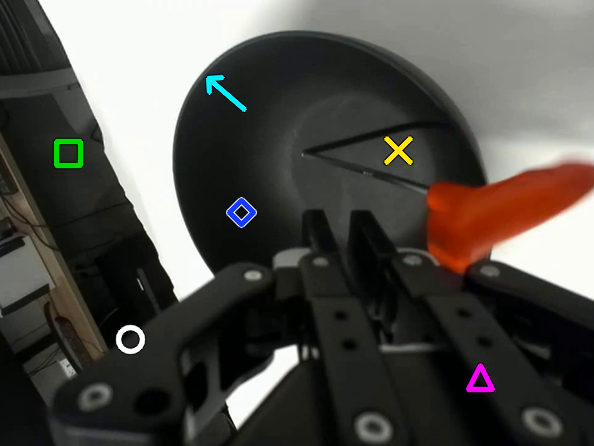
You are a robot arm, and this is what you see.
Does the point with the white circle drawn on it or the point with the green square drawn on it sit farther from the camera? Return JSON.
{"result": "point with the green square drawn on it"}
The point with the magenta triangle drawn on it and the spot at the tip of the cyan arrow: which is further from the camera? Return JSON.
{"result": "spot at the tip of the cyan arrow"}
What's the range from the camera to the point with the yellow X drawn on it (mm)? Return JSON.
{"result_mm": 243}
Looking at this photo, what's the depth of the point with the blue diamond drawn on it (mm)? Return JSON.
{"result_mm": 309}
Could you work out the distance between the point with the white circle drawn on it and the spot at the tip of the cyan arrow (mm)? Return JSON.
{"result_mm": 186}
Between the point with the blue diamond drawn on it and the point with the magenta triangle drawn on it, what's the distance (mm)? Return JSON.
{"result_mm": 242}
